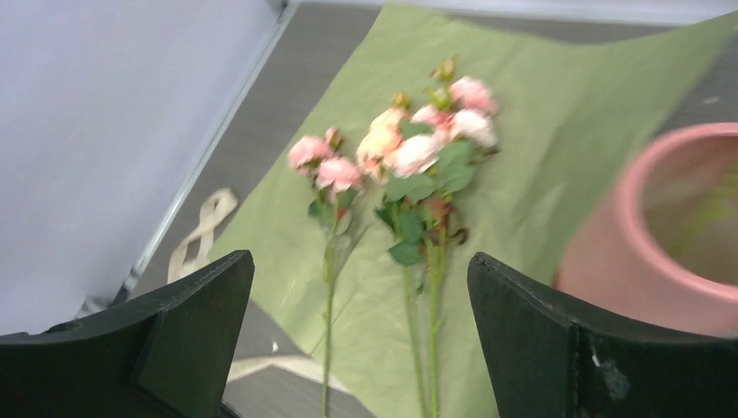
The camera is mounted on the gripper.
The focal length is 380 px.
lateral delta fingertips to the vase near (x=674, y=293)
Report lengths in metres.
Right by 0.149 m
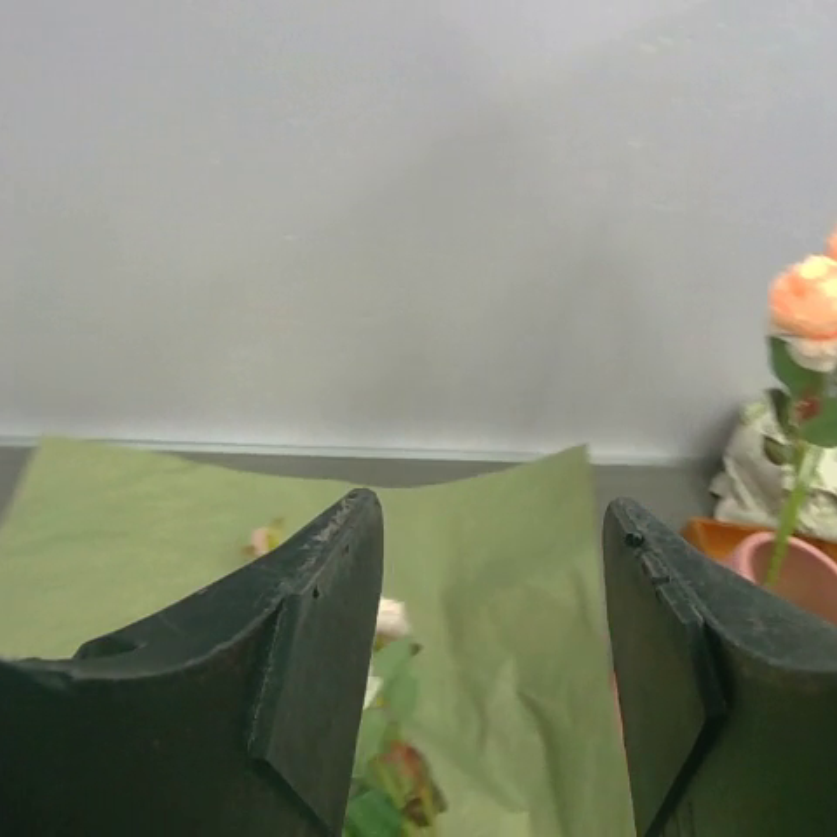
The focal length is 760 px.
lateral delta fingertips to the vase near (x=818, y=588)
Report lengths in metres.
Right by 0.207 m
